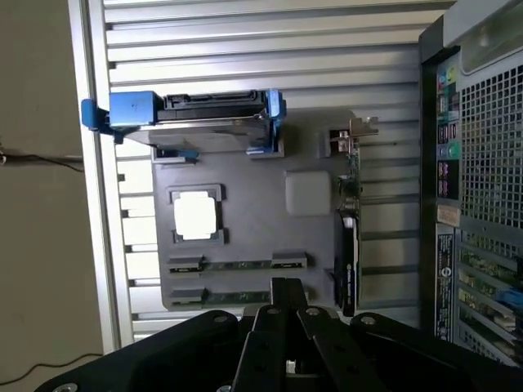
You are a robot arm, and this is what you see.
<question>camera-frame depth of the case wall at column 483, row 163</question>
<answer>260 millimetres.</answer>
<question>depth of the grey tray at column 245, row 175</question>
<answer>343 millimetres.</answer>
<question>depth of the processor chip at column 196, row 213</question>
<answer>332 millimetres.</answer>
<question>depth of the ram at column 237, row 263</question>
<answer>347 millimetres.</answer>
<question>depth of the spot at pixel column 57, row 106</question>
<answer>1221 millimetres.</answer>
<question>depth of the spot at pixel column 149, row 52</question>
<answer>344 millimetres.</answer>
